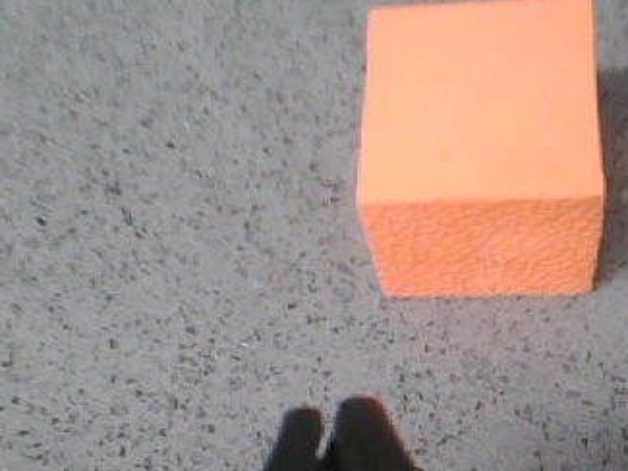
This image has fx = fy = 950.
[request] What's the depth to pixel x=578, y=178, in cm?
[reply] around 22.4 centimeters
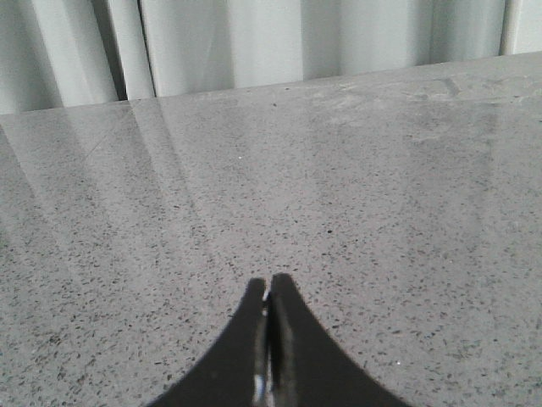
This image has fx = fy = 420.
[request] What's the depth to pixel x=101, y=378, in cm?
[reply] around 19.2 centimeters
